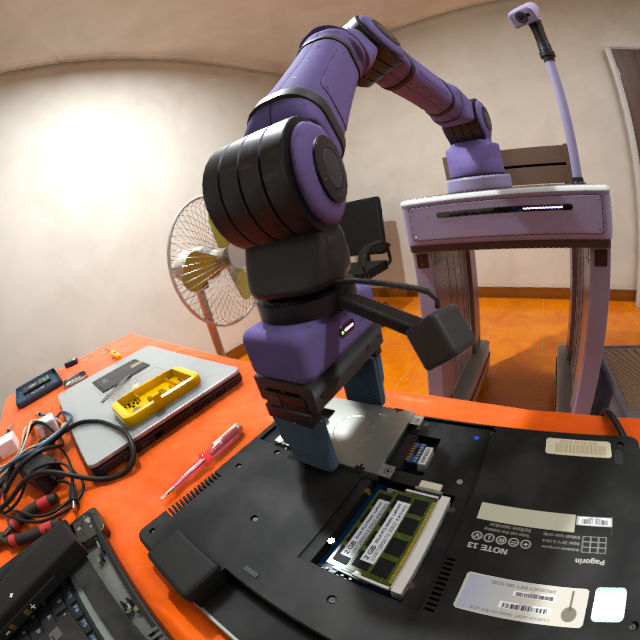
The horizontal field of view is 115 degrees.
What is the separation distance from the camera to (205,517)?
0.639ft

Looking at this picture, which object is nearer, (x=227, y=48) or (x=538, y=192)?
(x=538, y=192)

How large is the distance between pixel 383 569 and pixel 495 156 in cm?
87.7

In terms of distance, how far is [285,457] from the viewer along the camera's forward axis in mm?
249

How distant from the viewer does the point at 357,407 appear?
283 millimetres

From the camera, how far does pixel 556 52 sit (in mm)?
1307

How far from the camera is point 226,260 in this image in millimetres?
892

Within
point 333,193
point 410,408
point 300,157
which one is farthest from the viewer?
point 410,408

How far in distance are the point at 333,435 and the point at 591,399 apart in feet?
2.966

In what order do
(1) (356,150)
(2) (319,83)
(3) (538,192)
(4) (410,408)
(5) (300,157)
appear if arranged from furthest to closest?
(1) (356,150) > (3) (538,192) > (4) (410,408) > (2) (319,83) > (5) (300,157)

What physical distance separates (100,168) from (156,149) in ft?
1.490

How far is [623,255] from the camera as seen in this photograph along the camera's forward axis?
164.7 cm

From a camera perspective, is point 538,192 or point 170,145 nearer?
point 538,192

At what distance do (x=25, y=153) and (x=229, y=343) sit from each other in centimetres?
208.4

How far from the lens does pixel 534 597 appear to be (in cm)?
8.8

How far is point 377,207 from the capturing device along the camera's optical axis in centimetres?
252.4

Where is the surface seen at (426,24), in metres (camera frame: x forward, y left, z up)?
(1.784, -0.915, 2.539)

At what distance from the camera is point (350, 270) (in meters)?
2.509

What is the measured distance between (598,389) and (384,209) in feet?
8.132

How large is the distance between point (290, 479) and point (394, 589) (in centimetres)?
11.9

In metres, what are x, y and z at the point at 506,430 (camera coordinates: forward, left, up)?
(0.210, -0.146, -0.087)

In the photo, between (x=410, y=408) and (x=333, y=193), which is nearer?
(x=333, y=193)

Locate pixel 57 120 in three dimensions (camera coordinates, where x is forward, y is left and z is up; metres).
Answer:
(1.250, 1.678, 1.276)
